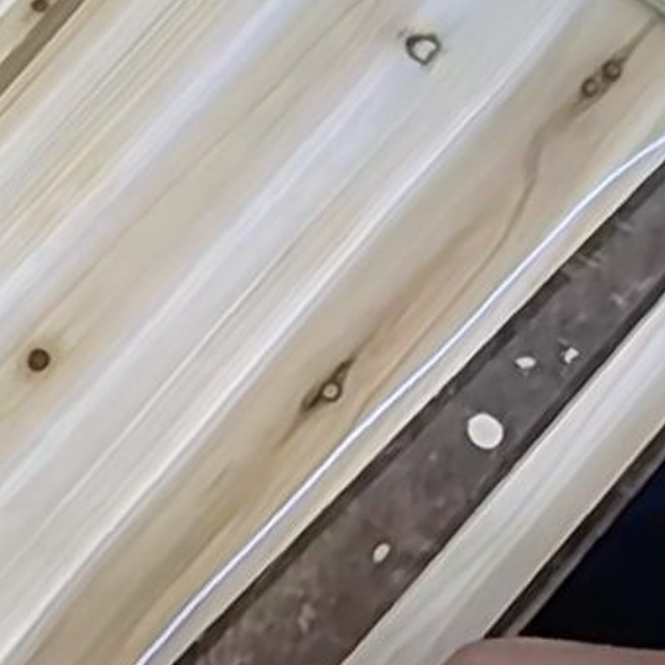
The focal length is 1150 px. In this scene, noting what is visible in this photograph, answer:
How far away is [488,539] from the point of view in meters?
0.41

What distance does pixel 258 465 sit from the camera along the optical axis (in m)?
0.41

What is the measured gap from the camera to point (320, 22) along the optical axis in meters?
0.43

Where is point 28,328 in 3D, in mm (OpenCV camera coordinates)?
(-110, -1, 408)

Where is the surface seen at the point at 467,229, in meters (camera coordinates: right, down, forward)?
(0.048, -0.037, 0.419)

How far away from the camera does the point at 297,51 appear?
0.43 metres

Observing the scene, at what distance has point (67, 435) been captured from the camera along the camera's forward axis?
404 mm

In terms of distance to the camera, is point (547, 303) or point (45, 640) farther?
point (547, 303)

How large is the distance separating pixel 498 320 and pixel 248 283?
9.1 cm

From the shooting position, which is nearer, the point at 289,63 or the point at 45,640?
the point at 45,640

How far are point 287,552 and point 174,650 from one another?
0.05 metres

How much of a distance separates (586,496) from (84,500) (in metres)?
0.17

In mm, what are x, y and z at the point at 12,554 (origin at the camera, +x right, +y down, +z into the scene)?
(-111, 77, 395)

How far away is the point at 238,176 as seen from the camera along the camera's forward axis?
1.366 feet

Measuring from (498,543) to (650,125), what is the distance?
0.532 ft

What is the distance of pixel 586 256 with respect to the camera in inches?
16.96

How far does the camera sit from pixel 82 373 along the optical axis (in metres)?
0.41

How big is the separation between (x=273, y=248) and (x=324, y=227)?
0.02 metres

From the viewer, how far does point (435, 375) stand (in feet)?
1.38

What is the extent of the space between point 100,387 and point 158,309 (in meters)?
0.04
